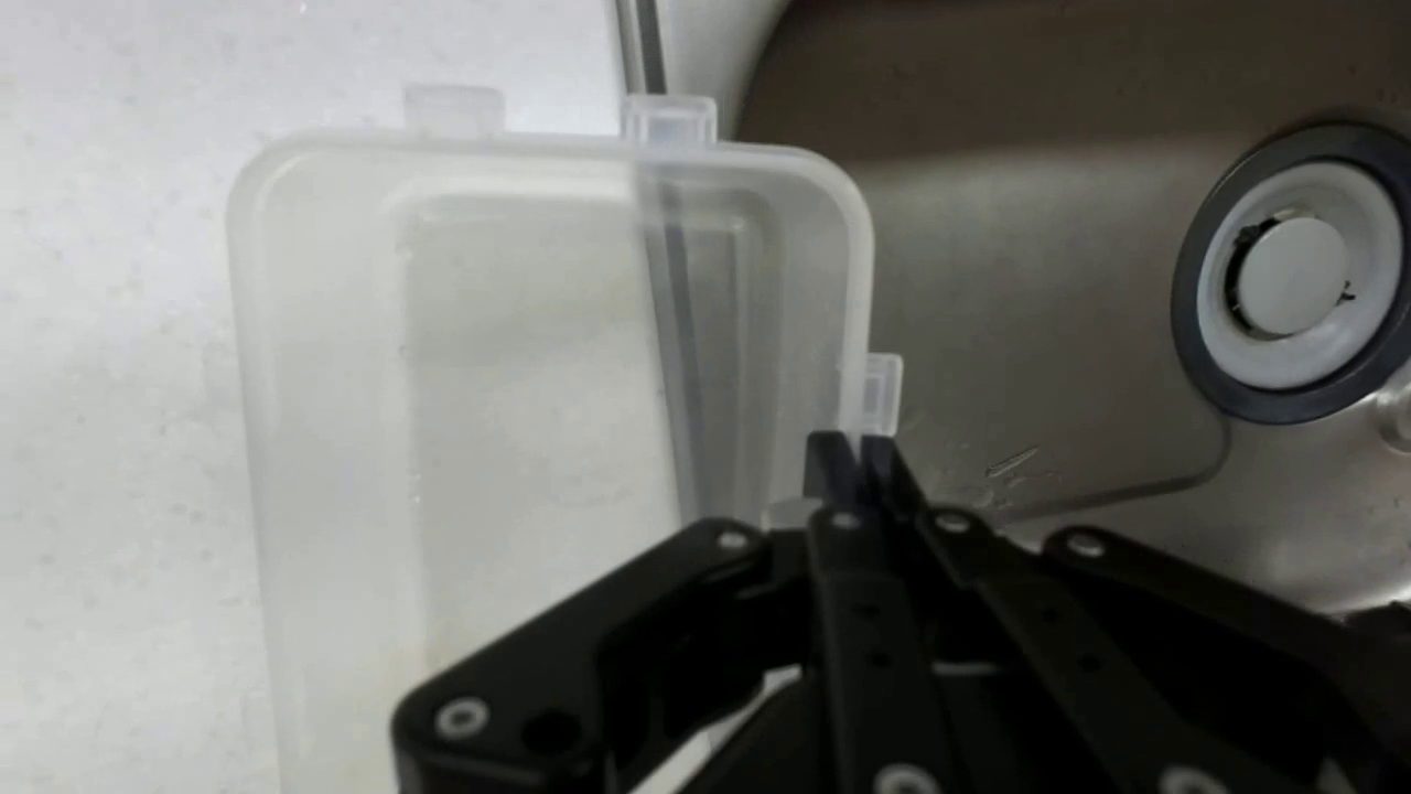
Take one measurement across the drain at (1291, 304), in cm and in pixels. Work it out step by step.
True size ≈ 18.3 cm
Endpoints: (1291, 135), (1291, 422)
Apparent size = 422 - 135 = 287 px
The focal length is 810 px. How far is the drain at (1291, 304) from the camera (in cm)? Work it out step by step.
Distance = focal length * true size / apparent size = 810 * 18.3 / 287 = 51.6 cm
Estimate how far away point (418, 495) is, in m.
0.233
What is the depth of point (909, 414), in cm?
47.1
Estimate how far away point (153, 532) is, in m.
0.247
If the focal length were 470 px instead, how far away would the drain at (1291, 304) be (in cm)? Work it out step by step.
Distance = focal length * true size / apparent size = 470 * 18.3 / 287 = 30.0 cm
